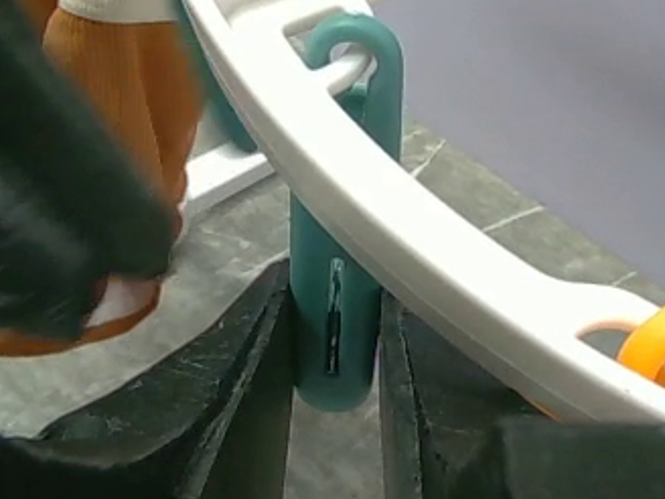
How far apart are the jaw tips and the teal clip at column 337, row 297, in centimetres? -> approx. 2.6 centimetres
